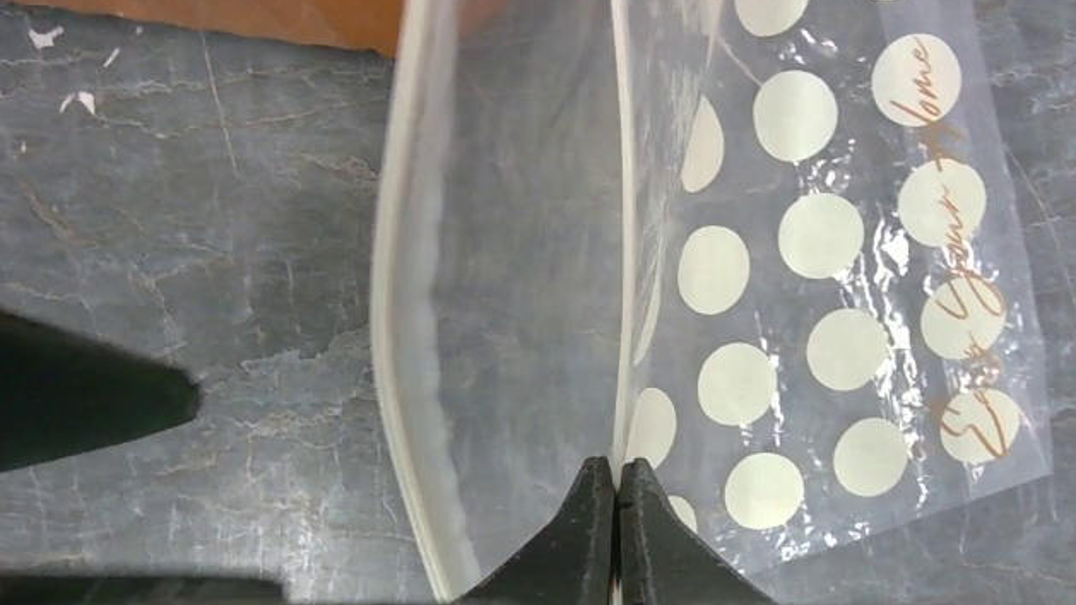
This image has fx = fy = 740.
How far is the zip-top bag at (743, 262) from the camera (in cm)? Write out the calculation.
Real span ≈ 24.1 cm
Endpoints: (374, 292), (1022, 241)
Span in the image = √((1022 − 374)² + (292 − 241)²) = 650 px
Distance from the camera = focal length × real span ÷ span in the image = 740 × 24.1 ÷ 650 = 27.4 cm
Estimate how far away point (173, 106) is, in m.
0.255
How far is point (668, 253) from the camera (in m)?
0.266
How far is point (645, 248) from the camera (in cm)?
26.6
